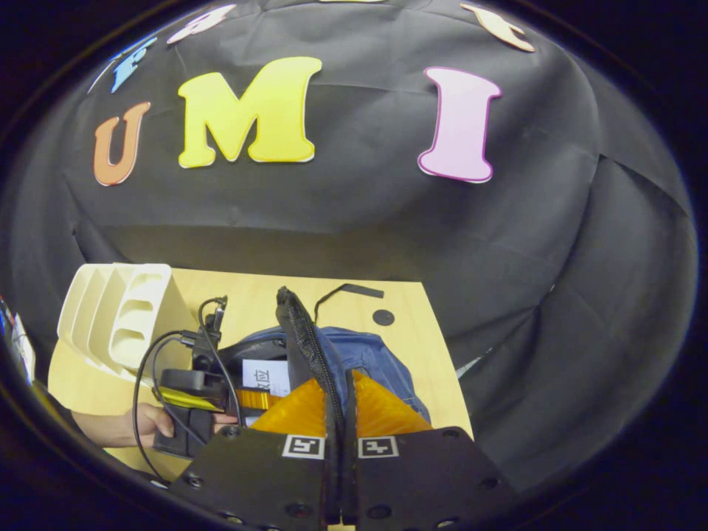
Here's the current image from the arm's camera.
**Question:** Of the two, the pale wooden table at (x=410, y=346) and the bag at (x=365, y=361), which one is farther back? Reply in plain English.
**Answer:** The pale wooden table is the farther one.

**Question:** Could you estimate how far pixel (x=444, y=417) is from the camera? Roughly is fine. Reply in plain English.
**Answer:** Maybe 0.36m.

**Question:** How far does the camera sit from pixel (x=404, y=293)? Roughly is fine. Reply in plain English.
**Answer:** Its depth is about 0.67m.

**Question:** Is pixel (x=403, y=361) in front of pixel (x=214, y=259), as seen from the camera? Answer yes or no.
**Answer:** yes

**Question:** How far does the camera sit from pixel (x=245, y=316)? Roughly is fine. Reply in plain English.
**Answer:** Pixel (x=245, y=316) sits about 0.55m away.

